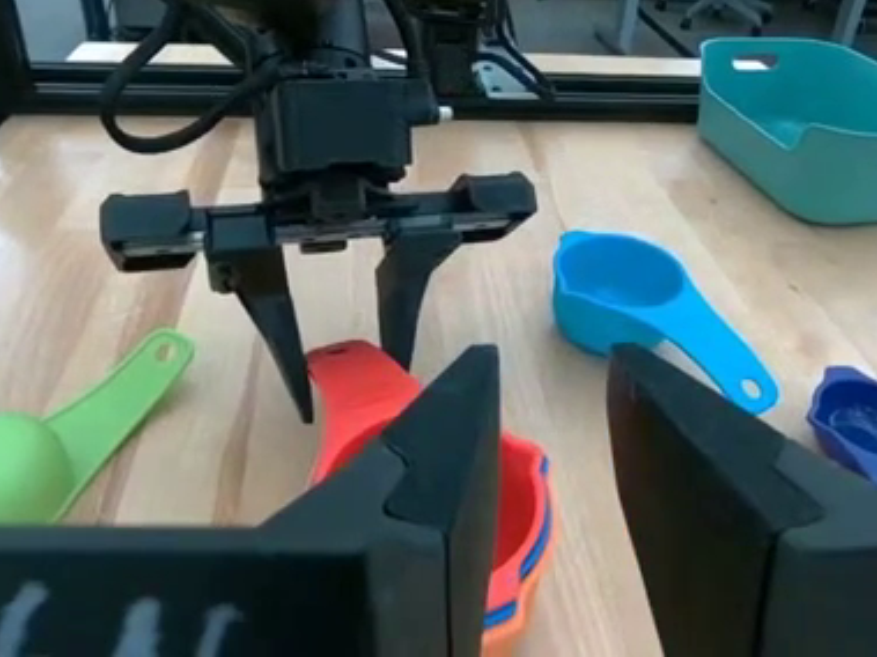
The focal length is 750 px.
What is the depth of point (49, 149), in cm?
54.7
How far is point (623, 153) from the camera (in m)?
0.60
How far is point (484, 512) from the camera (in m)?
0.08
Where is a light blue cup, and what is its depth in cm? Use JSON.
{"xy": [656, 297], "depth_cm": 39.9}
